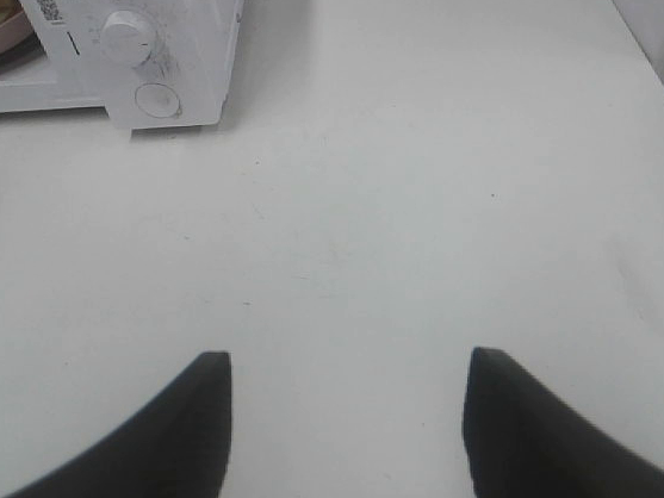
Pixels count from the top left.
Prompt: What is the direct line distance between point x=643, y=340 and point x=609, y=453? [m] Digits only.
Response: 0.347

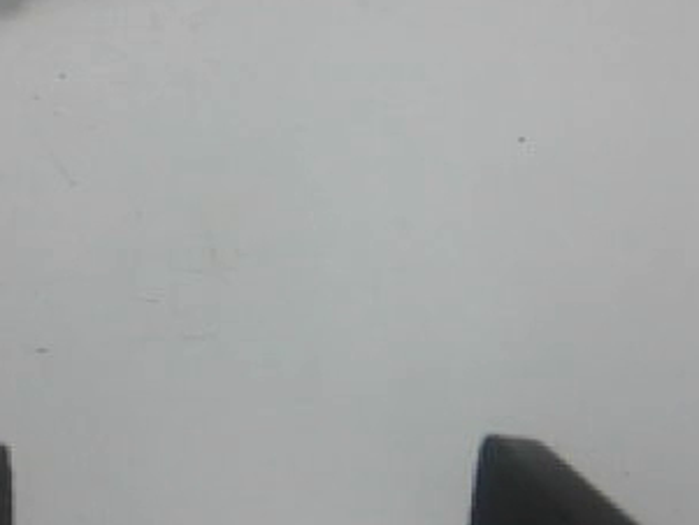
Prompt: What is the direct line distance between point x=228, y=182 and point x=91, y=63? [m] Digits only.
Response: 0.097

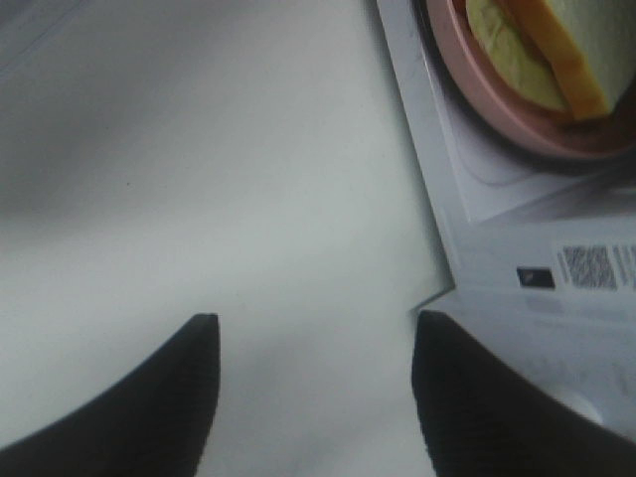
Prompt: What is the direct line distance between point x=297, y=45 and point x=301, y=195? [m] Digits only.
Response: 0.095

